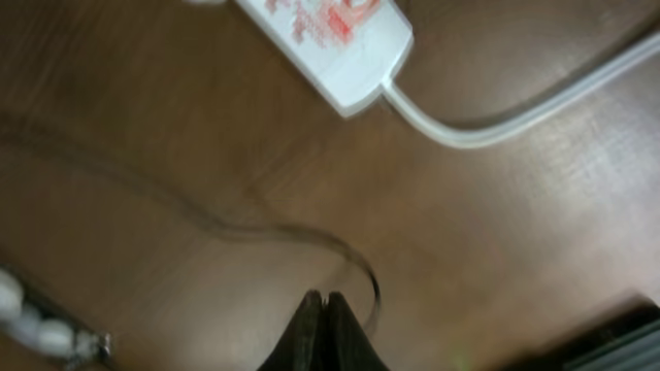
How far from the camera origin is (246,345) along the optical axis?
354mm

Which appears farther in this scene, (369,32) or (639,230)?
(639,230)

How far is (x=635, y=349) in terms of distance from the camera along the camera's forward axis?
1.052 ft

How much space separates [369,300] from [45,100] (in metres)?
0.32

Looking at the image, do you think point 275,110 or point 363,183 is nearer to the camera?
point 275,110

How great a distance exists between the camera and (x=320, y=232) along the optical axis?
29.4 centimetres

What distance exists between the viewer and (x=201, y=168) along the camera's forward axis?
10.79 inches

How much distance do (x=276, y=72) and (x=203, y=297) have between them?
0.23m

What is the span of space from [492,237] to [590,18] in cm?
17.4

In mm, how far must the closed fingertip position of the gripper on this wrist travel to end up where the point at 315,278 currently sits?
226

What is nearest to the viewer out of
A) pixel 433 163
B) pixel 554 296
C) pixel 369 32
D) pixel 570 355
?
pixel 369 32

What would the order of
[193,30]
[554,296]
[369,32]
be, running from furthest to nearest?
1. [554,296]
2. [193,30]
3. [369,32]

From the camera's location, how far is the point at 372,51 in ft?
0.69

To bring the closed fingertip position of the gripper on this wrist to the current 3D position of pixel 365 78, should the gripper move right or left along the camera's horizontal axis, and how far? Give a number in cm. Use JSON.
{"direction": "right", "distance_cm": 2.6}

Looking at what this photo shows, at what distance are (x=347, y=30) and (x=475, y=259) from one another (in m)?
0.22

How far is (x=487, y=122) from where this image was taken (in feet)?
0.82

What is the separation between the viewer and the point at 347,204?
28.2 centimetres

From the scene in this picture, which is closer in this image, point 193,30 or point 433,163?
point 193,30

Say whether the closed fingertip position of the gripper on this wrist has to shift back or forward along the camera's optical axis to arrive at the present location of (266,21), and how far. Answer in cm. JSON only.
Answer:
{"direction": "forward", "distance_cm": 10.8}

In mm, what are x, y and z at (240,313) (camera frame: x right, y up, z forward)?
(-87, -130, 336)

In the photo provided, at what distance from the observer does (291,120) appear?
10.03 inches

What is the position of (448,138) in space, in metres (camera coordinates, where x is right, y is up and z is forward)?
(0.093, 0.035, 0.255)

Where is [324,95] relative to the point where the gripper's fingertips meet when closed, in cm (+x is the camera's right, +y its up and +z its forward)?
(-0.2, 9.6, 13.6)

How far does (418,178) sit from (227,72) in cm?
16.7

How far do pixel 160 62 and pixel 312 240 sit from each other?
185 mm

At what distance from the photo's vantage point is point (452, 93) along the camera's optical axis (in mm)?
242

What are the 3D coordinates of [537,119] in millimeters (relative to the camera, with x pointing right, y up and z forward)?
(156, 49, 246)
